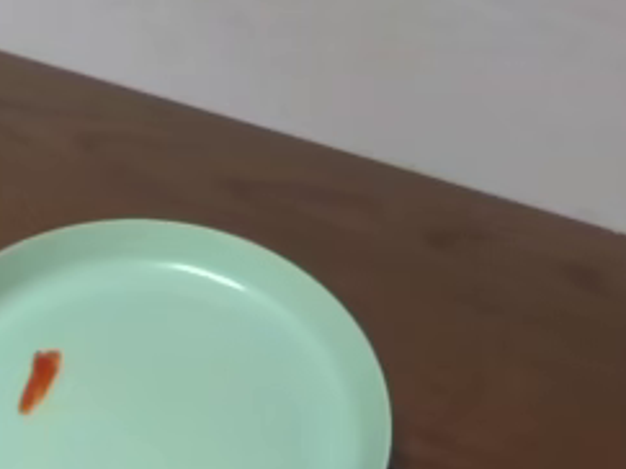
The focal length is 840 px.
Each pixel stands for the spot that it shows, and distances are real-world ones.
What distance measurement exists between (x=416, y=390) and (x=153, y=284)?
0.13 metres

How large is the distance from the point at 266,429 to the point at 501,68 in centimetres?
33.9

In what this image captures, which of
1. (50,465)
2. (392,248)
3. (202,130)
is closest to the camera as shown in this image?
(50,465)

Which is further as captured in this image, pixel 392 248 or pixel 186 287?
pixel 392 248

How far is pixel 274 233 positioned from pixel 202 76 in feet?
0.58

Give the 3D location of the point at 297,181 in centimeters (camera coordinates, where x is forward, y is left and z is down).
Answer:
(56.1, 1.2, -3.5)

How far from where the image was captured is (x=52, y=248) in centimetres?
35.9

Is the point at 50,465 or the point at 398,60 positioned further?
the point at 398,60

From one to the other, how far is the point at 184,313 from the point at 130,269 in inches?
1.28

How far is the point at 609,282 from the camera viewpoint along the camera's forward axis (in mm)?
545

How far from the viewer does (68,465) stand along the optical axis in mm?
298

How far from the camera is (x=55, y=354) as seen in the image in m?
0.33

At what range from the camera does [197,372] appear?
1.137 ft

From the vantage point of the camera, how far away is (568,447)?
398mm

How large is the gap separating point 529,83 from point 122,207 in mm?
284

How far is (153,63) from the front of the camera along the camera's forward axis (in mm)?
618

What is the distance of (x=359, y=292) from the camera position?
1.524 ft

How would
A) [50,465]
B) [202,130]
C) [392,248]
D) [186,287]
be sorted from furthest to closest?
[202,130]
[392,248]
[186,287]
[50,465]

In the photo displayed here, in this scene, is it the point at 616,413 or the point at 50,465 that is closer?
the point at 50,465

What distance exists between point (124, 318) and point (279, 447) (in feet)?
0.29

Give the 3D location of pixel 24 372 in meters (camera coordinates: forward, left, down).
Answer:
(0.323, 0.115, 0.055)

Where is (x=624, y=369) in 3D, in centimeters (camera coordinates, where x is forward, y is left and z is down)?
(46.4, -16.0, 7.0)

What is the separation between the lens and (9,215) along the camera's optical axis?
44.6 centimetres
